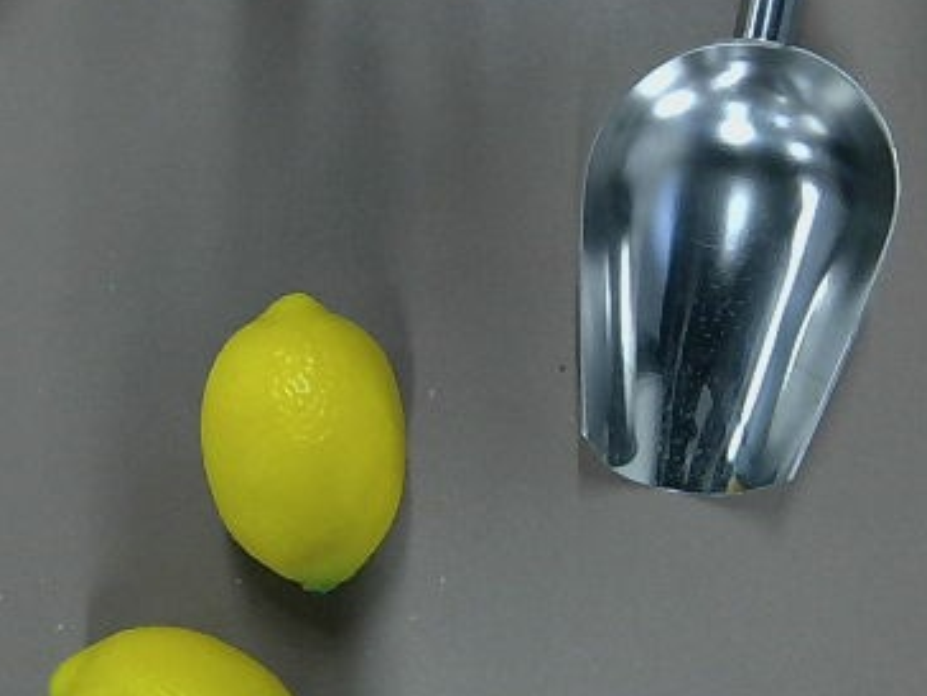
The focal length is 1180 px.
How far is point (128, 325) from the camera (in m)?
0.421
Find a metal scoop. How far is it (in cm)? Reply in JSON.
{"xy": [742, 174], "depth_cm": 37.4}
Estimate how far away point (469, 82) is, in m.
0.422
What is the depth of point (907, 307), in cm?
40.0
